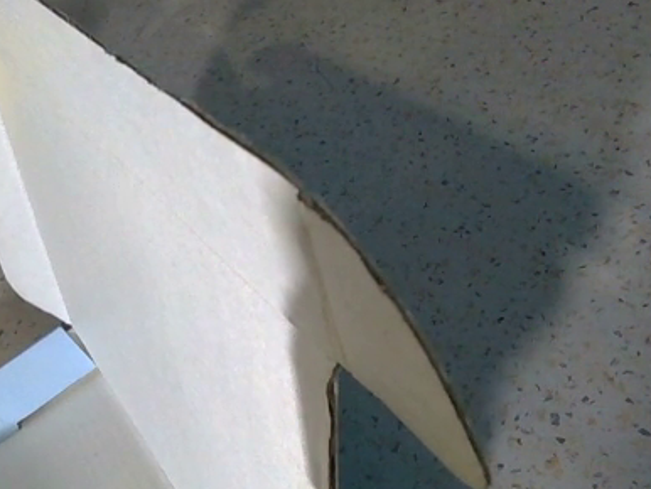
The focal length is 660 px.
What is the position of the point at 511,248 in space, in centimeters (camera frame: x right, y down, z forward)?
(7.6, 0.2, 27.2)

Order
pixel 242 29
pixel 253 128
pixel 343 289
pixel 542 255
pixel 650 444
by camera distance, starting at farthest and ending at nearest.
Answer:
pixel 242 29 → pixel 253 128 → pixel 542 255 → pixel 650 444 → pixel 343 289

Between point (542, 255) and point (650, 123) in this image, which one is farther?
point (650, 123)

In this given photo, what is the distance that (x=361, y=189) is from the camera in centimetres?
31.9

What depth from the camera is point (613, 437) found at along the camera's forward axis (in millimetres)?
214

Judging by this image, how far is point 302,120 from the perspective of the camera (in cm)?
36.4

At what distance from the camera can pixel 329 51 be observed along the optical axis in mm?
393

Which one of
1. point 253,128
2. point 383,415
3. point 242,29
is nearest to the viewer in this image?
point 383,415

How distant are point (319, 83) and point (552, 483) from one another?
0.819 feet

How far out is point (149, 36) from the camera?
0.473 m

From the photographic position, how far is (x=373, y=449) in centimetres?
23.8

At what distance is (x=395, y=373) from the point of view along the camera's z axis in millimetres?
73

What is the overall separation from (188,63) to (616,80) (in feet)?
0.852

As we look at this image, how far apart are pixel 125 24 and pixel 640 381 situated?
42.8 cm

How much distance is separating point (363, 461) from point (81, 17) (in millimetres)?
436

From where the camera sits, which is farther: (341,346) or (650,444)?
(650,444)

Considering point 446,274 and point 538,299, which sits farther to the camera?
point 446,274

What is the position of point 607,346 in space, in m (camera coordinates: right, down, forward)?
(0.101, 0.037, 0.234)

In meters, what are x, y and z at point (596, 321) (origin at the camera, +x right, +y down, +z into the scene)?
(0.100, 0.028, 0.241)

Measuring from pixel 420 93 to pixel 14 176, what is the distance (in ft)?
0.657

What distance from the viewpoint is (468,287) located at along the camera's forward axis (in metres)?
0.267

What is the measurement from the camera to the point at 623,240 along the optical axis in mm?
258

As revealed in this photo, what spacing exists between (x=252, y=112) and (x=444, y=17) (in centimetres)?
12.0
